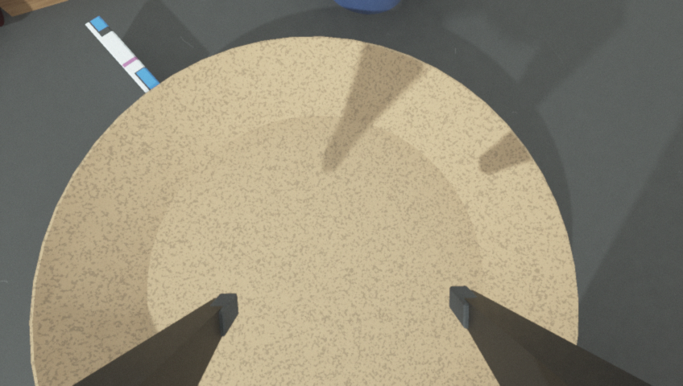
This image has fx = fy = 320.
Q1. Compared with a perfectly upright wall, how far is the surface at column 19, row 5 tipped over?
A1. 0 deg

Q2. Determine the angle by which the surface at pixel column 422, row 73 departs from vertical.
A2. 37 deg

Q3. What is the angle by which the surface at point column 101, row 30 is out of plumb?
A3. 90 deg

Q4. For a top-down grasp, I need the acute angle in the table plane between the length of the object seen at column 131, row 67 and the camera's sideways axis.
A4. 47 deg

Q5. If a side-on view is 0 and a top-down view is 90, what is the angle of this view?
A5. 77 deg

